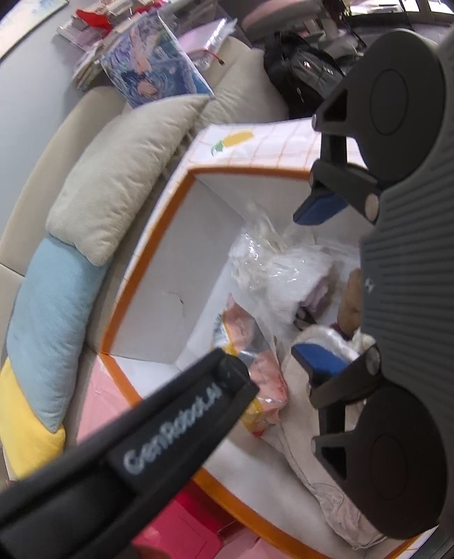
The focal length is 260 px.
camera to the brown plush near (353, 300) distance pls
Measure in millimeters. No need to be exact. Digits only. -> 173
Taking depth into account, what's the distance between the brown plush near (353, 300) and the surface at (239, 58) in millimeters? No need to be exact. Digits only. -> 830
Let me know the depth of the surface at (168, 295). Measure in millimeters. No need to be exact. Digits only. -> 276
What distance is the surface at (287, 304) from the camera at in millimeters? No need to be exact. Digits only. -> 207
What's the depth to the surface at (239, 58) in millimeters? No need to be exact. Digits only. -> 592
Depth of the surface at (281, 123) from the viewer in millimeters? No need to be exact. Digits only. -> 382
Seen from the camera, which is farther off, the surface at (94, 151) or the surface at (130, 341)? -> surface at (94, 151)
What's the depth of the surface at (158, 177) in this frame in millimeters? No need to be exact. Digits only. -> 502
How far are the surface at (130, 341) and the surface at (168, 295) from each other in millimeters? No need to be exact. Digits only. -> 64
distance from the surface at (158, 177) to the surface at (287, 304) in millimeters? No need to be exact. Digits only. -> 431
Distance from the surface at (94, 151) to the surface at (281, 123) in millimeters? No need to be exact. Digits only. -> 494
